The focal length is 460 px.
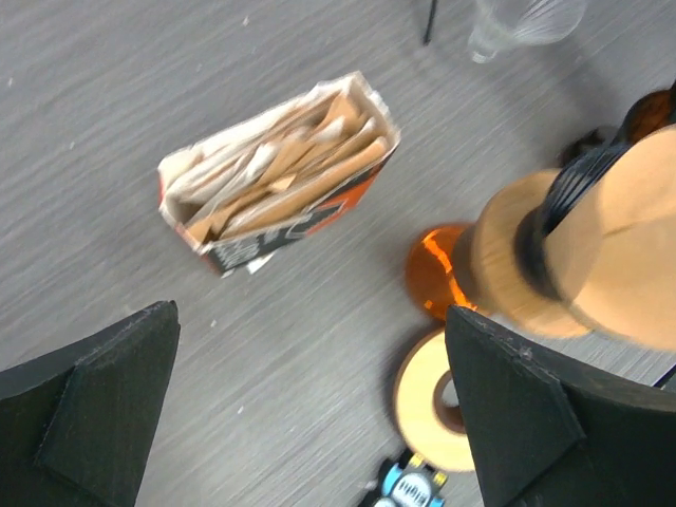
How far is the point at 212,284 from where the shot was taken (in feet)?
1.228

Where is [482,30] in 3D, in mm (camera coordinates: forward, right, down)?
(410, 128, -198)

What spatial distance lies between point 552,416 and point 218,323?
32.0 centimetres

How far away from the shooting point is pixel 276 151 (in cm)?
25.2

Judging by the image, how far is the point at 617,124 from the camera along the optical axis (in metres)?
0.464

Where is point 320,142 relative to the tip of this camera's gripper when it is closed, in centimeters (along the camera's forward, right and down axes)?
(11.3, -0.1, -8.3)

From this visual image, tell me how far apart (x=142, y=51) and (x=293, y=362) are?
0.972 ft

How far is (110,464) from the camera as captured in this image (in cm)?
9.8

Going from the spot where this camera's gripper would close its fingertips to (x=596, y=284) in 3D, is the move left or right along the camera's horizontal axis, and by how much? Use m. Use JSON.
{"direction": "right", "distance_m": 0.112}

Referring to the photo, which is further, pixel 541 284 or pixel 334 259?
pixel 334 259

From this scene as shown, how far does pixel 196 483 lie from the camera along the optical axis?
354 mm

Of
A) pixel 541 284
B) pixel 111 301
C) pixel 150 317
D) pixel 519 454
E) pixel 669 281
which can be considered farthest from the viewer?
pixel 111 301

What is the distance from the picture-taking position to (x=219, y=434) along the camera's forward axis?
0.361 meters

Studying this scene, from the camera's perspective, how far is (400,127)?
16.57 inches

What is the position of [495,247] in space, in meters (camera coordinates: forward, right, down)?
(0.265, 0.090, -0.003)

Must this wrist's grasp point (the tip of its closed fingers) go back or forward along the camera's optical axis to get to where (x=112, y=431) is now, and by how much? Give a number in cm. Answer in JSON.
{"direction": "back", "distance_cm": 5.0}

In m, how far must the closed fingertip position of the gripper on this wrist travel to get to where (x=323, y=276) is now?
0.243

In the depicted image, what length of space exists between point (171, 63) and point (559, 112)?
1.202 ft

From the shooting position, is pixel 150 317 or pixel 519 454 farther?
pixel 150 317

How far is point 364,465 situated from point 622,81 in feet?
1.470

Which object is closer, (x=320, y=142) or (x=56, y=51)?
(x=320, y=142)

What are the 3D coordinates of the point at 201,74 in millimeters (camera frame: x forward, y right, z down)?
(392, -119, -156)

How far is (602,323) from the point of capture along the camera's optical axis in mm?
187

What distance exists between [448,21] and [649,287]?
1.146 ft

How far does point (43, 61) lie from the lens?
14.51 inches

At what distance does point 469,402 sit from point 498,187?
34.2cm

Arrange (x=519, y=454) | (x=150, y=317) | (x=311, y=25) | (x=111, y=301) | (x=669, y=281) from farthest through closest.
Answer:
(x=311, y=25) → (x=111, y=301) → (x=669, y=281) → (x=150, y=317) → (x=519, y=454)
